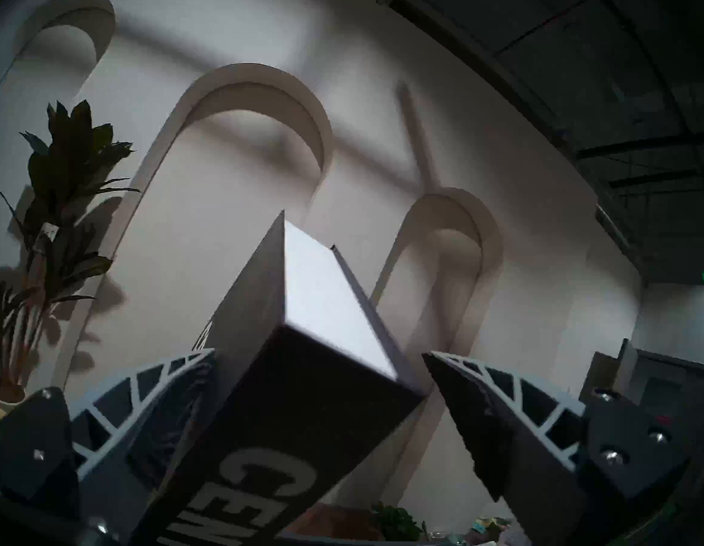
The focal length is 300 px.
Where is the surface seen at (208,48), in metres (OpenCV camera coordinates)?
(-0.694, -1.110, 1.239)

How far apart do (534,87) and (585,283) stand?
2.63 m

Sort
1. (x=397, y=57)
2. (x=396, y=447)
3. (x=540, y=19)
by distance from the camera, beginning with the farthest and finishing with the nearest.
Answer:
(x=540, y=19), (x=396, y=447), (x=397, y=57)

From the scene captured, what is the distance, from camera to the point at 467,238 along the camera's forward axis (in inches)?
80.24

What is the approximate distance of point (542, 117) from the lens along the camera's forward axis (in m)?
2.02

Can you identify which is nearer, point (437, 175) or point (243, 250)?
point (243, 250)

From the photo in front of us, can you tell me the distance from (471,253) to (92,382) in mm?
2447

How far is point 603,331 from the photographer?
274.3 cm

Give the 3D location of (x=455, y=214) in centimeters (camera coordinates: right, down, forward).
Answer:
(70.5, -39.5, 199.4)

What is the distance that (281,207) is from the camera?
1.59 m

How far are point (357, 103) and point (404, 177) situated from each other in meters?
0.47

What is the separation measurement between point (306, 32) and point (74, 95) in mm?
1297

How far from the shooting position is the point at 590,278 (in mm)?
2612

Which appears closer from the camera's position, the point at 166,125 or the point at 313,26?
the point at 166,125

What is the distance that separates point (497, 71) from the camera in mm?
1851

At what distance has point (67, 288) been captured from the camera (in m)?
1.05

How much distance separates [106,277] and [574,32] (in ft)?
15.20

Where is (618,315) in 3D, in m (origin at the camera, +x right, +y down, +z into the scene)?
(2.933, 0.455, 2.855)

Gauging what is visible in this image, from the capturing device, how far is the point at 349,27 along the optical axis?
1.49m

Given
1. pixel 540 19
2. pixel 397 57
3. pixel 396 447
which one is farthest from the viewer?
pixel 540 19

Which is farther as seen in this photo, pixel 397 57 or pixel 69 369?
pixel 397 57

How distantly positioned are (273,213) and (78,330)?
116.8cm

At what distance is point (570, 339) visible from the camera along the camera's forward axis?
2531 mm
